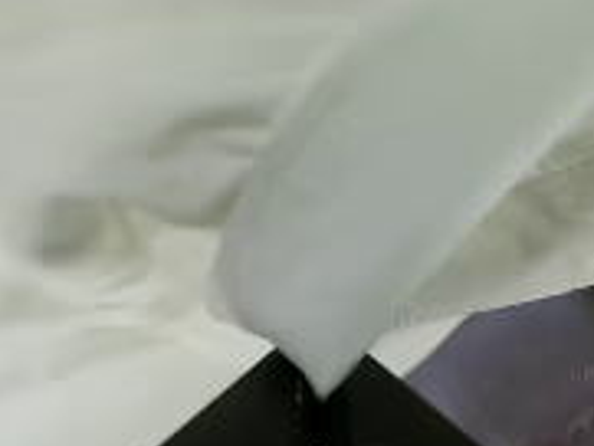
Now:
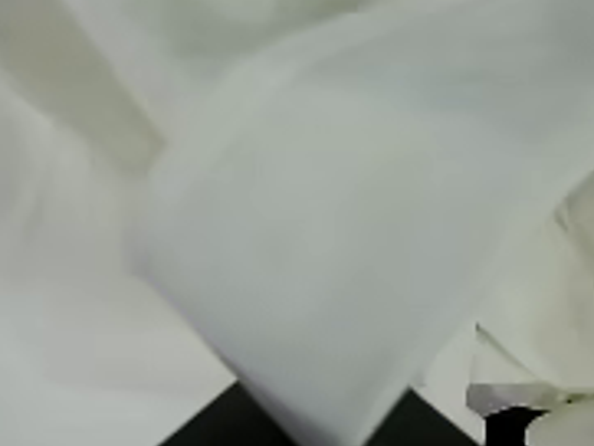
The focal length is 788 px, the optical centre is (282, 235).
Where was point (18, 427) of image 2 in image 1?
out of view
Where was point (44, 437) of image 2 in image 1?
out of view
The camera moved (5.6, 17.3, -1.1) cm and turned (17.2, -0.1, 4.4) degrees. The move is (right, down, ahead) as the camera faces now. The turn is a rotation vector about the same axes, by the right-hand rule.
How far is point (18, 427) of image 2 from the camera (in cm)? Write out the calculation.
In image 1: out of view, so can't triangulate
Depth by eye ~ 27.5 cm
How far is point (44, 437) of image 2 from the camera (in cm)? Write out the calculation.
In image 1: out of view, so can't triangulate
Depth by eye ~ 27.7 cm
